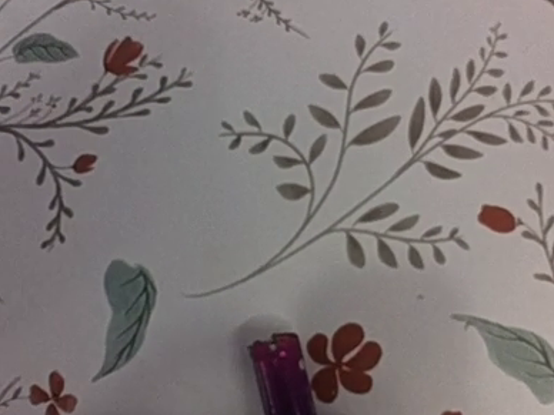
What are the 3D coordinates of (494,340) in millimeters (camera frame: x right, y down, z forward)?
(48, 29, 98)

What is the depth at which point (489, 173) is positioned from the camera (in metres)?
0.107

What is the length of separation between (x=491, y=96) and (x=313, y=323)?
0.230ft

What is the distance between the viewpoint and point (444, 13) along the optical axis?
118 mm

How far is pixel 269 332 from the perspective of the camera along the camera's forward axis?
0.335 ft

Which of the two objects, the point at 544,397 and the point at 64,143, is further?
the point at 64,143

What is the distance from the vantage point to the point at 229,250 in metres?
0.107

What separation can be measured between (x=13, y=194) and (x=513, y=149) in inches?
4.95

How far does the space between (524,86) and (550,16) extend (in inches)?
1.08

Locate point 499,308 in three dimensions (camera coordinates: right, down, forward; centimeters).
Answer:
(5.0, 2.3, 10.0)

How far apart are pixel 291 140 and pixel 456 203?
4.0 cm

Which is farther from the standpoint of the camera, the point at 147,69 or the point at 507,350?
the point at 147,69

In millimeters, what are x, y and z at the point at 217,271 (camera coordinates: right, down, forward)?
(-13, 14, 106)

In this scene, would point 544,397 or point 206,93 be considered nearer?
point 544,397

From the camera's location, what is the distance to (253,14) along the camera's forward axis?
121mm

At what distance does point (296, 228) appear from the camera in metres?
0.107

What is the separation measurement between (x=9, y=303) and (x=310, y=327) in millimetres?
74

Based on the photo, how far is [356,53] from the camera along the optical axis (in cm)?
11.6

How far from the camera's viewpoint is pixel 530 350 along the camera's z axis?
9.7 cm

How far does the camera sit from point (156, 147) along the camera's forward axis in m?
0.114
